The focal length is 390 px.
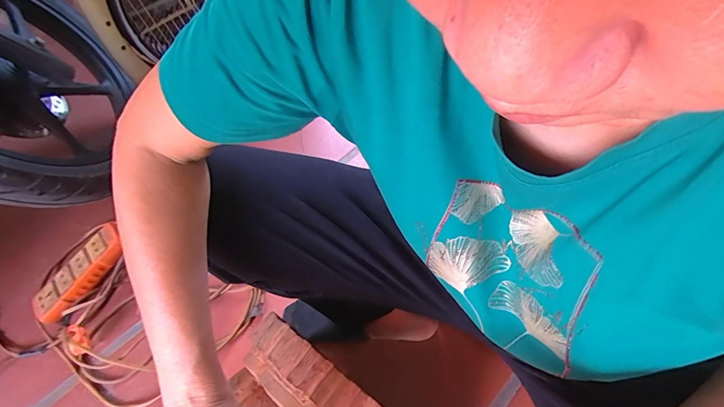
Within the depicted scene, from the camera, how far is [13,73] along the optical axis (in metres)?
0.648

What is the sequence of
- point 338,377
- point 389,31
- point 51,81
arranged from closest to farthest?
point 389,31 → point 338,377 → point 51,81

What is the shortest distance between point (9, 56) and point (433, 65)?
0.740 meters

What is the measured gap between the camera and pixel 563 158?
219 millimetres

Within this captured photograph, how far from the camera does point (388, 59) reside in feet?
0.727

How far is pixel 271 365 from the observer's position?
423 millimetres

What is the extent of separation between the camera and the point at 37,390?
62.2 centimetres

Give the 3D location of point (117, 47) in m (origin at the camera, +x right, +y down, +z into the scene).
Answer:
(-0.569, -0.362, 0.907)

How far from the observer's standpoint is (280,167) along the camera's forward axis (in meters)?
0.389

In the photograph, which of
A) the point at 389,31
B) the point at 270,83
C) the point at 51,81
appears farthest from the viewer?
the point at 51,81

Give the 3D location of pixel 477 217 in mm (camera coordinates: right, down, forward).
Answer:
(80, 9, 269)

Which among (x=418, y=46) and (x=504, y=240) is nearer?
(x=418, y=46)

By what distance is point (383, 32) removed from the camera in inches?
8.36

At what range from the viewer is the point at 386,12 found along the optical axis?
0.676 ft

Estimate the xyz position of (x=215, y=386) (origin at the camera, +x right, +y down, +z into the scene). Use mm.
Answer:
(-112, 141, 300)

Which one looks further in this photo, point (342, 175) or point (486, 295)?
point (342, 175)

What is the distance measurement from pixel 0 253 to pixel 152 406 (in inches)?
18.28

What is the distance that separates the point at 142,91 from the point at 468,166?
0.822ft

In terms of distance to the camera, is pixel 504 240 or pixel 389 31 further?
pixel 504 240

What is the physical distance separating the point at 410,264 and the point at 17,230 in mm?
794

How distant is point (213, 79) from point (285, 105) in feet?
0.167

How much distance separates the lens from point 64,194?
2.152ft

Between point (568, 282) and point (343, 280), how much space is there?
0.243m
